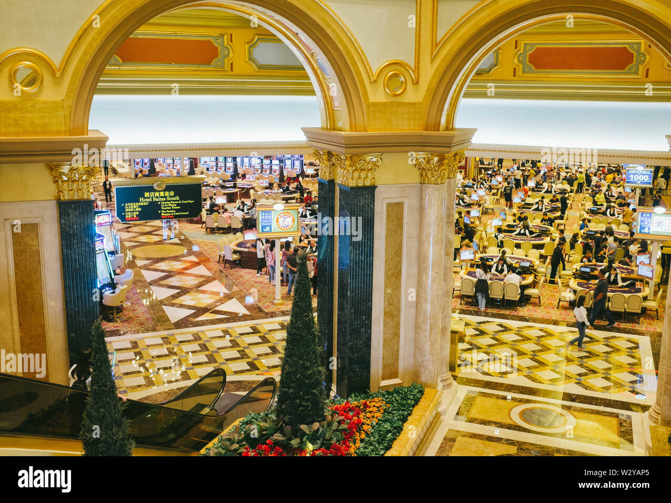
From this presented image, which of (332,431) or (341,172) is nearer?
(332,431)

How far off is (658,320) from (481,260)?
4079mm

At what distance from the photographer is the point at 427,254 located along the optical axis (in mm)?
8676

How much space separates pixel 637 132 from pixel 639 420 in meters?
5.05

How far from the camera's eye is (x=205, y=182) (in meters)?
29.3

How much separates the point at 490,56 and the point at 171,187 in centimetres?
609

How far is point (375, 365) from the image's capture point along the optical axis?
8.80m

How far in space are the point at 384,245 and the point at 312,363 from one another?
7.72 ft

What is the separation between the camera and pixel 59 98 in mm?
6749

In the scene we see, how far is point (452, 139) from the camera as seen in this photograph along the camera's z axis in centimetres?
828

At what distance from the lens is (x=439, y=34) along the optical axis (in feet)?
26.9

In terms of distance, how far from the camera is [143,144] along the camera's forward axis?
36.5ft

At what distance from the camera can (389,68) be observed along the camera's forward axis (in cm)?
818

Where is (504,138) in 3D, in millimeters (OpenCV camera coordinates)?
(3344, -2227, 12322)

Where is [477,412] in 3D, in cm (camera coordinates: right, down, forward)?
(212, 239, 930)

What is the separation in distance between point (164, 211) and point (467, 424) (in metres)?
5.99

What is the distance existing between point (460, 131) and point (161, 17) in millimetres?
5370

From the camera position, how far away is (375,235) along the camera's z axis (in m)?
8.47

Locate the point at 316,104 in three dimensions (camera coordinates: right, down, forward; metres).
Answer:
(-0.38, -2.88, 12.27)
